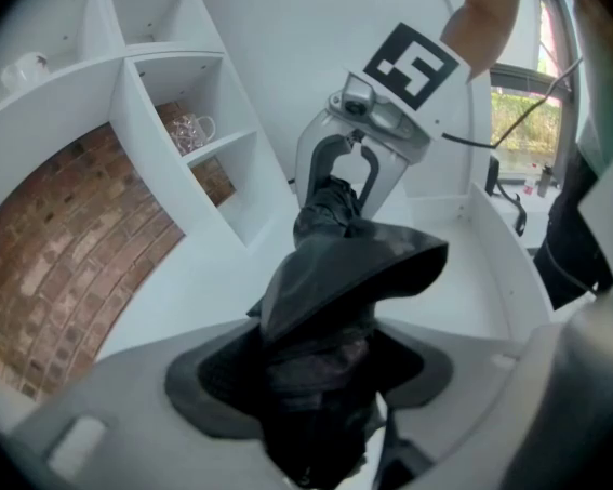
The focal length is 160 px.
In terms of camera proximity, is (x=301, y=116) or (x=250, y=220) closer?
(x=250, y=220)

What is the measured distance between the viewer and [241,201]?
61.2 centimetres

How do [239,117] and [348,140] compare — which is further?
[239,117]

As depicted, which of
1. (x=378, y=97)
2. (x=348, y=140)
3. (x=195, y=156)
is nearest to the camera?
(x=378, y=97)

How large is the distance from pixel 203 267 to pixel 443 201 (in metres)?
0.69

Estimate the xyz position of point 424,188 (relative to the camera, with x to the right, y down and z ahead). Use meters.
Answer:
(0.528, -0.250, 0.616)

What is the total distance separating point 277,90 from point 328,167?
2.218ft

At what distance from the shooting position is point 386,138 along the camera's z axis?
120 millimetres

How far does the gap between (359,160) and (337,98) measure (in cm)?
65.4

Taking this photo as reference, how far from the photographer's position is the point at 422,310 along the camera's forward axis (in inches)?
10.50

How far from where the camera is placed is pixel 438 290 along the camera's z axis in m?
0.28

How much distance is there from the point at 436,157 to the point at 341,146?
664mm

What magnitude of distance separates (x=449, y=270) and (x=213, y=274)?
0.56 meters

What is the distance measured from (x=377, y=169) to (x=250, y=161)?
1.582 feet

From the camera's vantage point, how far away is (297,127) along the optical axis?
2.079 feet

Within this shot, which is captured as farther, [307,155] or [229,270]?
[229,270]

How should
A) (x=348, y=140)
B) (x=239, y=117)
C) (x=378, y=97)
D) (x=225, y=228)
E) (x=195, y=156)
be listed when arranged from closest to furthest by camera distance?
1. (x=378, y=97)
2. (x=348, y=140)
3. (x=195, y=156)
4. (x=225, y=228)
5. (x=239, y=117)

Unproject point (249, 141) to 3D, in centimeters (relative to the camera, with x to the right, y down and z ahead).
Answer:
(-17.7, -32.0, 43.7)

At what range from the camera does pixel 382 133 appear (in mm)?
118

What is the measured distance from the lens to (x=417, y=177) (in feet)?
1.96

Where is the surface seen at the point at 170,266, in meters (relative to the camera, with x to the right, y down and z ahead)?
(-0.386, 0.064, 0.384)

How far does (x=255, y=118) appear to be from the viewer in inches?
15.34

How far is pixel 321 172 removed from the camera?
17.9cm
